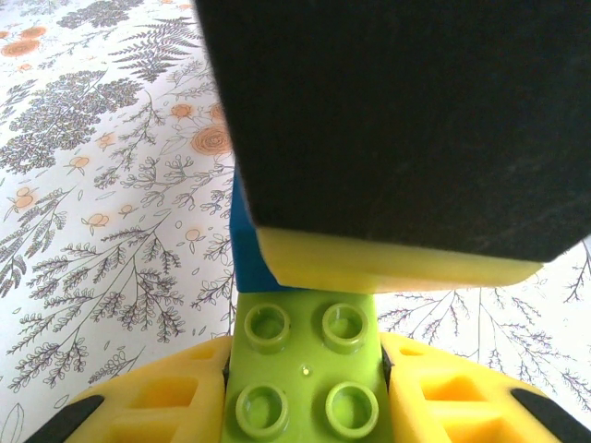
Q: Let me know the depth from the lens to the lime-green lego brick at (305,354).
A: The lime-green lego brick at (305,354) sits about 73 mm away.
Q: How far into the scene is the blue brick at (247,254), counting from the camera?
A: 71 mm or so.
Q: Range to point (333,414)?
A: It's 63 mm away.
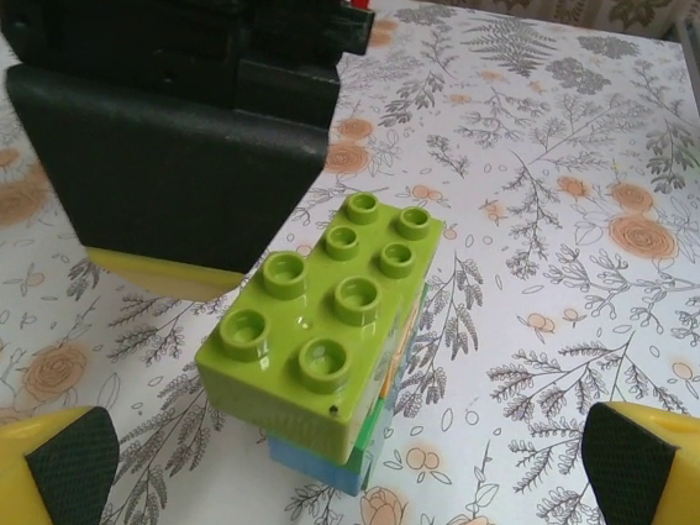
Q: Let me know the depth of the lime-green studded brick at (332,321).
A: The lime-green studded brick at (332,321) sits about 105 mm away.
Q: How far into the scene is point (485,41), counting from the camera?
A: 499 mm or so.
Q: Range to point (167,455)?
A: It's 198 mm away.
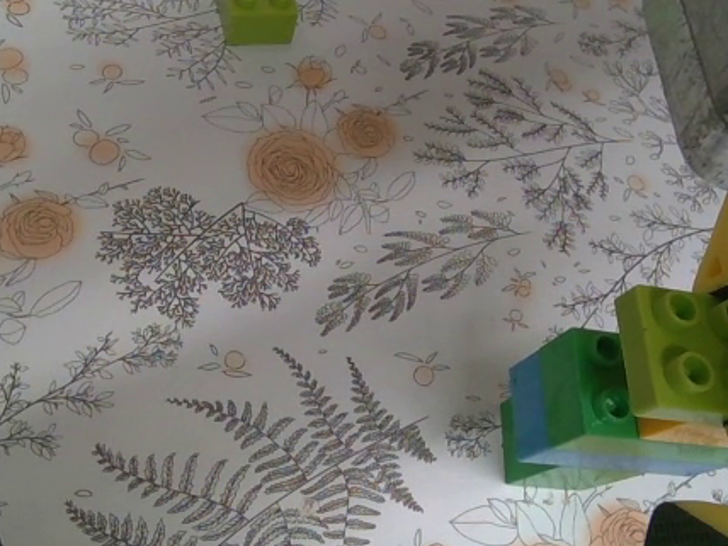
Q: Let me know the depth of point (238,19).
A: Point (238,19) sits about 294 mm away.
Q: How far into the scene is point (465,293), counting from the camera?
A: 282 mm or so.
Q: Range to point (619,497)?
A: It's 261 mm away.
